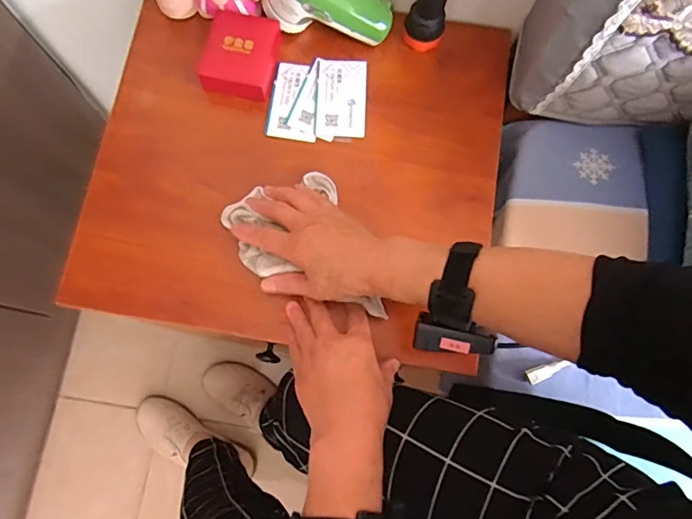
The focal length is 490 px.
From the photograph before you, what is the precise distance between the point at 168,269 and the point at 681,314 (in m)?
0.421

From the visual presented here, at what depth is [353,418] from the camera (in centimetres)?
35.9

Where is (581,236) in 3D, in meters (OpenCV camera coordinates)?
(0.244, -0.024, 0.510)

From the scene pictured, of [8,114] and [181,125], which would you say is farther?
[8,114]

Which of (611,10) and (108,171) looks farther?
(108,171)

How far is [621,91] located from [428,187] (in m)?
0.208

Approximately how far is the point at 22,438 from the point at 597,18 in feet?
3.146

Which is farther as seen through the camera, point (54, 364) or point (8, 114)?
point (54, 364)

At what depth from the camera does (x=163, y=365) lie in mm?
893

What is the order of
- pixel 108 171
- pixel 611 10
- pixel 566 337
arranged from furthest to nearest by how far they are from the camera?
pixel 108 171 → pixel 611 10 → pixel 566 337

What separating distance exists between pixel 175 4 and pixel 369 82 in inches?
8.74

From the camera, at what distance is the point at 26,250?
28.40 inches

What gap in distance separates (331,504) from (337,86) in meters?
0.408

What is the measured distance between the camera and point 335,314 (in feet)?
1.541

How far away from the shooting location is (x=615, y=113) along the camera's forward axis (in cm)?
51.9

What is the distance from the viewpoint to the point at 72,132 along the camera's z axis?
790 millimetres

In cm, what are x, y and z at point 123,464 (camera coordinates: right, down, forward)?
(-39.7, 36.5, 86.2)

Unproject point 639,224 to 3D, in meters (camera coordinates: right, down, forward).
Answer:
(0.310, -0.037, 0.521)

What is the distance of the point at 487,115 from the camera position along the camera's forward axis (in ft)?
1.744

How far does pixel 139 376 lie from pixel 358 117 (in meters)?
0.646

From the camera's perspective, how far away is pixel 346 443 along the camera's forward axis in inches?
13.57

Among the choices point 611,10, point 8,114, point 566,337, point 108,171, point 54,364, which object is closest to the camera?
point 566,337

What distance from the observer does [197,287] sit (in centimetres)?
47.9
